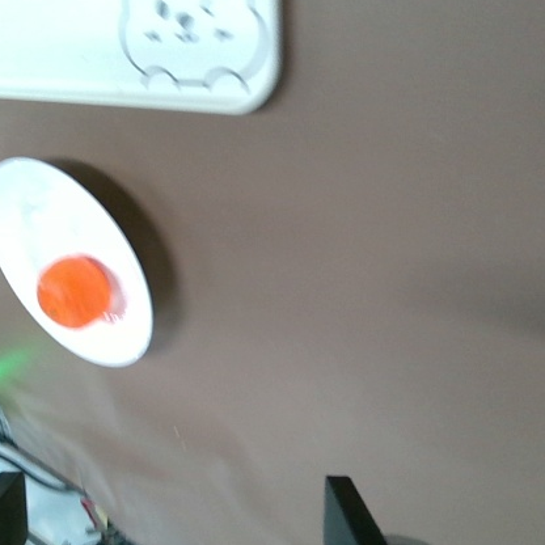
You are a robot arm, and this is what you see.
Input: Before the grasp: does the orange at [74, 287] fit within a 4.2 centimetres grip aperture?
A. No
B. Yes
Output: A
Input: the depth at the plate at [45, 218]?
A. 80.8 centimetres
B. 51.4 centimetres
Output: B
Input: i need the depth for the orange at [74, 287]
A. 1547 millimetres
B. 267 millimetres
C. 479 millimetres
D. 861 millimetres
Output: C
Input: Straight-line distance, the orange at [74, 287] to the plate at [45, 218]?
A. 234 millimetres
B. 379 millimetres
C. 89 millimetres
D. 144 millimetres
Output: C
